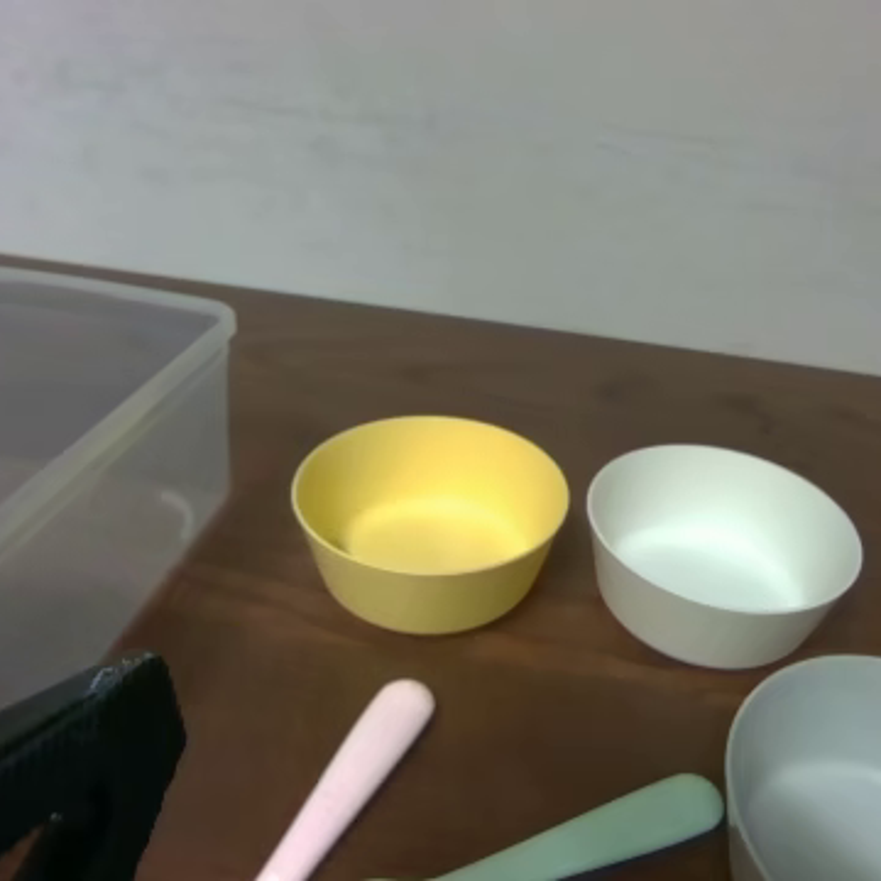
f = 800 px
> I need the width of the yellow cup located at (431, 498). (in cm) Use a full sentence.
Width-wise, the yellow cup located at (431, 498) comes in at 11.0 centimeters.
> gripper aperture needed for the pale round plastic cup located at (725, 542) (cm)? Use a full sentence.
Width-wise, the pale round plastic cup located at (725, 542) comes in at 11.0 centimeters.
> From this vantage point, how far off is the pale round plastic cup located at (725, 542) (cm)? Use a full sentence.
The pale round plastic cup located at (725, 542) is at a depth of 38.3 centimeters.
